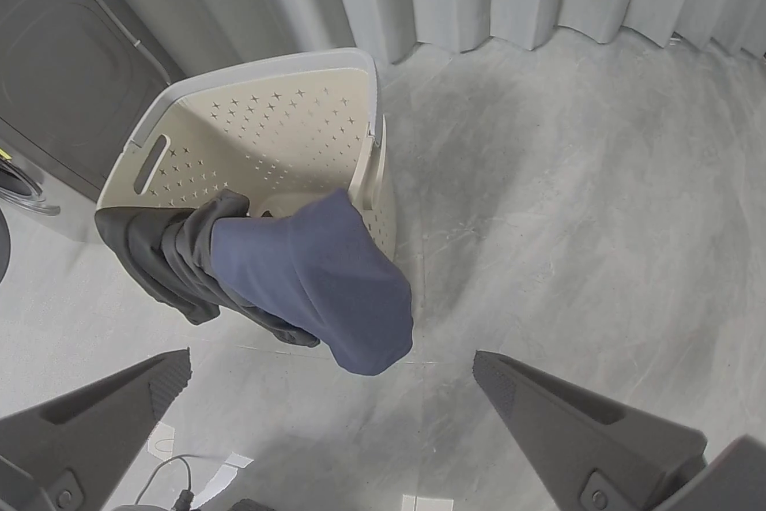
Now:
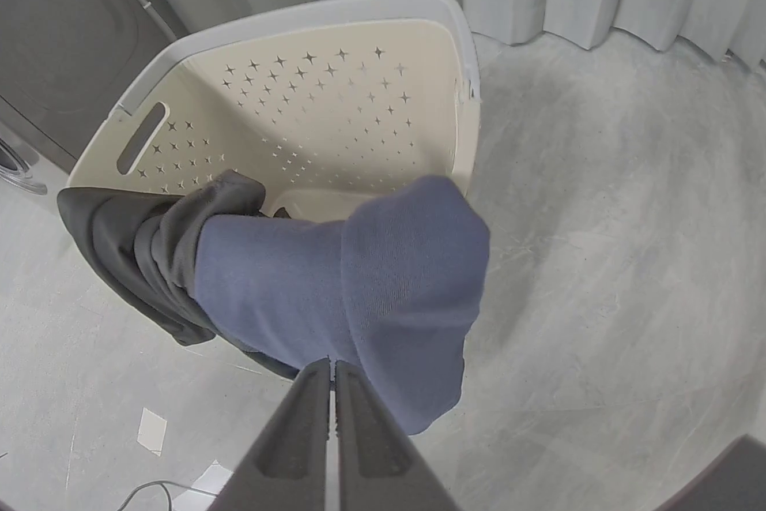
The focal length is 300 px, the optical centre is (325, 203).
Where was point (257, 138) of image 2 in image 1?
[242, 156]
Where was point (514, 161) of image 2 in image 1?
[459, 157]
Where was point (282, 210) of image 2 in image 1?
[266, 212]
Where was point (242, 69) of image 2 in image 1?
[226, 105]
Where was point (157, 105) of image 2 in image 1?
[160, 137]
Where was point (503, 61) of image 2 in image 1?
[453, 68]
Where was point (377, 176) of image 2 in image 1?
[341, 180]
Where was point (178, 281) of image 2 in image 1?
[198, 264]
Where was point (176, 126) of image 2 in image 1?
[176, 152]
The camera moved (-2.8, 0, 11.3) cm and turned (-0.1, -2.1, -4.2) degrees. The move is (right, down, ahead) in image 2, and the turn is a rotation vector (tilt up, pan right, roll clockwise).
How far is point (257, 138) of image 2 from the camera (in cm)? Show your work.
Same point in image 1: (242, 156)
Lens distortion: small
Corrected for the turn = (242, 156) rotated by (0.1, 2.1, 4.2) degrees = (257, 150)
Disparity in y = 150 − 138 = 12 px
Pixels from centre = 150 − 203 = -53 px
Depth = (focal length × move down − pixels from centre × move ahead) ÷ disparity = (300 × 0 − (-53) × 11.3) ÷ 12 = (0 − (-598.9)) ÷ 12 = 598.9 ÷ 12 = 49.9 cm
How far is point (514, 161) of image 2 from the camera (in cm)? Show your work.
Same point in image 1: (459, 157)
Lens distortion: too large to triangulate
Depth ≈ 50.2 cm
